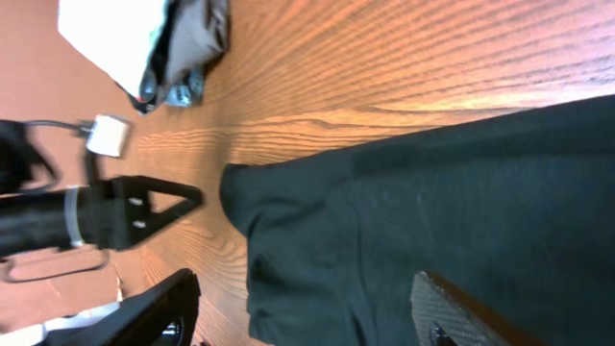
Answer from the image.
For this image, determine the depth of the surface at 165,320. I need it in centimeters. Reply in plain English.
Looking through the camera, the surface at 165,320 is about 7.4 cm away.
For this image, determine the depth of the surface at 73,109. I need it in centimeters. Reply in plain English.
Looking through the camera, the surface at 73,109 is about 72.5 cm away.
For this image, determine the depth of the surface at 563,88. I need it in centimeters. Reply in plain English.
Looking through the camera, the surface at 563,88 is about 15.8 cm away.
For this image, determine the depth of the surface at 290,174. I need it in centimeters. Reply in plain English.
Looking through the camera, the surface at 290,174 is about 30.6 cm away.
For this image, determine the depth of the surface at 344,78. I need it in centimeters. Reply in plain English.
Looking through the camera, the surface at 344,78 is about 26.8 cm away.
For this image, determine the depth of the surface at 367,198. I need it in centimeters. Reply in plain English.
Looking through the camera, the surface at 367,198 is about 23.6 cm away.
